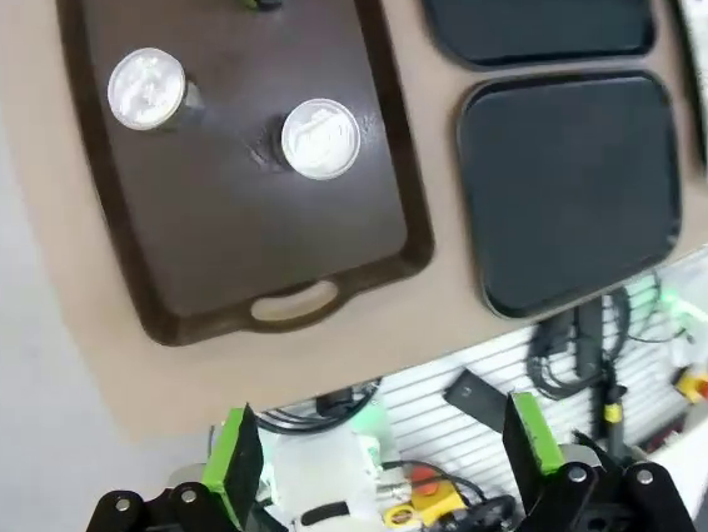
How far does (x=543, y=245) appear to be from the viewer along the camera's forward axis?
18.99 inches

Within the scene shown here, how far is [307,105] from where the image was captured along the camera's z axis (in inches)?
10.93

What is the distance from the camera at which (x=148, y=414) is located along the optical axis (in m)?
0.436

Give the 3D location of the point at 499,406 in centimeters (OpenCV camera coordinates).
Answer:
(24.3, 23.3, 70.3)

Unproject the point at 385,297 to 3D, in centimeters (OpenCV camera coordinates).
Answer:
(3.2, 3.2, 45.7)

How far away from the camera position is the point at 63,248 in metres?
0.373

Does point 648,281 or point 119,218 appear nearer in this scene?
point 119,218

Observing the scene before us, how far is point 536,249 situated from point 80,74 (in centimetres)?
49.8

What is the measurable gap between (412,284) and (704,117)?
44.3 centimetres

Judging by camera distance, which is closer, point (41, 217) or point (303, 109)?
point (303, 109)

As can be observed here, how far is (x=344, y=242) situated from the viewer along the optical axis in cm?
43.0

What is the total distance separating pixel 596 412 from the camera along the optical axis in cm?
78.8

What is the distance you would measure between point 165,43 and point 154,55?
0.123 m

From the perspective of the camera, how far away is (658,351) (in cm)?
79.0

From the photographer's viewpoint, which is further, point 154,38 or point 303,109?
point 154,38

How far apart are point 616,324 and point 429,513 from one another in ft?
1.575

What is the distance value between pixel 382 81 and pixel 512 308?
287 millimetres

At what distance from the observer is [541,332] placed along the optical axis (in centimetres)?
68.6

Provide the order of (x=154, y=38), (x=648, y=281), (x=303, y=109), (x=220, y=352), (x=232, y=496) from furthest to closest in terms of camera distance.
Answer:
(x=648, y=281), (x=220, y=352), (x=154, y=38), (x=303, y=109), (x=232, y=496)

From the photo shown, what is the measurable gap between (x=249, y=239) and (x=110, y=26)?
0.798ft

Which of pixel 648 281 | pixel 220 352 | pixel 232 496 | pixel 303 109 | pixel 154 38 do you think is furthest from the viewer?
pixel 648 281

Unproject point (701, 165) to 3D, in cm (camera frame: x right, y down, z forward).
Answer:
(51.4, -15.7, 52.3)

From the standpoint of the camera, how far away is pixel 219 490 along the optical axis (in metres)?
0.093
